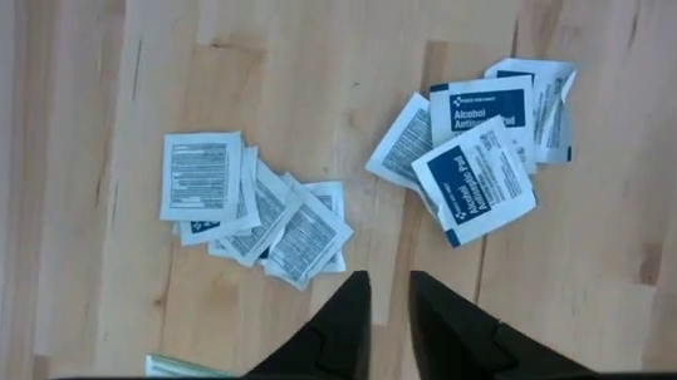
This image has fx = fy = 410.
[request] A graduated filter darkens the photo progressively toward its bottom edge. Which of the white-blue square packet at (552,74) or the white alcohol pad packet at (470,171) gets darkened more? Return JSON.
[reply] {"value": "the white alcohol pad packet"}
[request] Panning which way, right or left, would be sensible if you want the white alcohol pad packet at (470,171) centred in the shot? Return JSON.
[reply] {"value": "right"}
